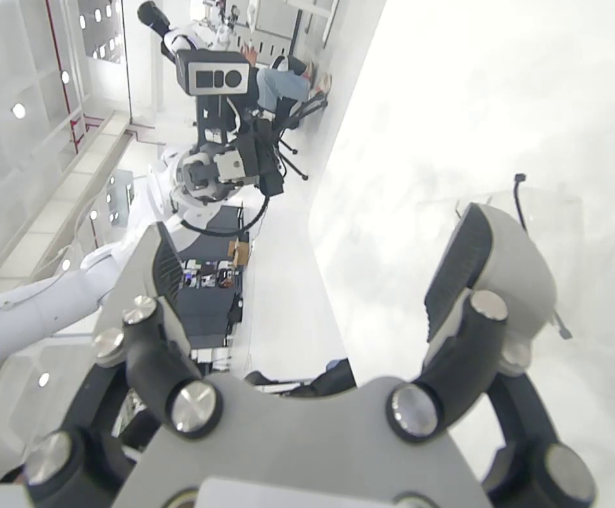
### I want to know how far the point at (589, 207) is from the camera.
16.1 cm

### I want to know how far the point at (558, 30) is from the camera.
16.6 cm

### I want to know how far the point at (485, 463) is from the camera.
23.0 cm

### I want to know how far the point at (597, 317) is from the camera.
16.3 cm

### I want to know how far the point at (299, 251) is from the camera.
267.0 cm

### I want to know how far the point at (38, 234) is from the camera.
478.3 cm

